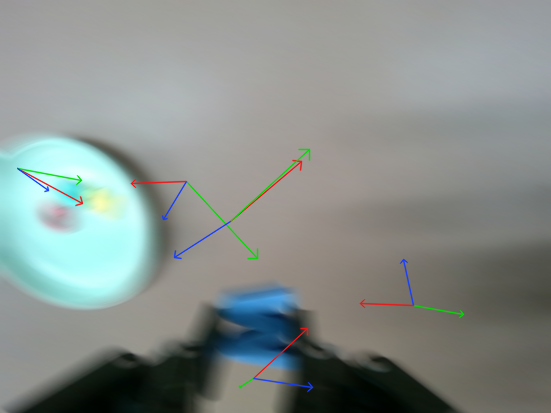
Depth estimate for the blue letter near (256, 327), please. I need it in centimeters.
14.6

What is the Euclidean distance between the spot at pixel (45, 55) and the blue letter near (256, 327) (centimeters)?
37.6

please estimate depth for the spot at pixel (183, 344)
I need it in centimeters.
11.9

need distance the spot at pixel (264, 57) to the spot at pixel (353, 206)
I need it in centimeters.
18.2

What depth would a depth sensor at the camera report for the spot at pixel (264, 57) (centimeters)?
33.3

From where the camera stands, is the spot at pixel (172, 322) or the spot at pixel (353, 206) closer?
spot at pixel (353, 206)

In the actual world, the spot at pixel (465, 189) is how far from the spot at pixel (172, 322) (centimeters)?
38.1

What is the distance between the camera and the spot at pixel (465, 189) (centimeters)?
35.5

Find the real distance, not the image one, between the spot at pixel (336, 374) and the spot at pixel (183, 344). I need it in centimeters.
5.4

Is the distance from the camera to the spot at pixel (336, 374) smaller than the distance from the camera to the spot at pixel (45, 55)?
Yes

